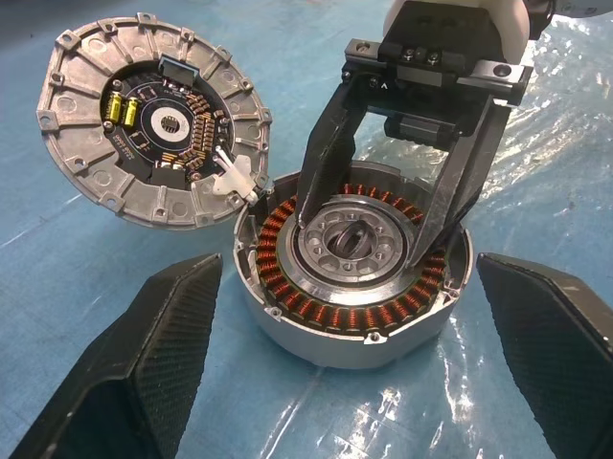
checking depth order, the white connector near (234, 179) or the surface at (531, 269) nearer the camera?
The surface at (531, 269).

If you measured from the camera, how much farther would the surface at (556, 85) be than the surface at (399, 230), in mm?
146 mm.

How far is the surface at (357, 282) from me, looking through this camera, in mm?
145 mm.

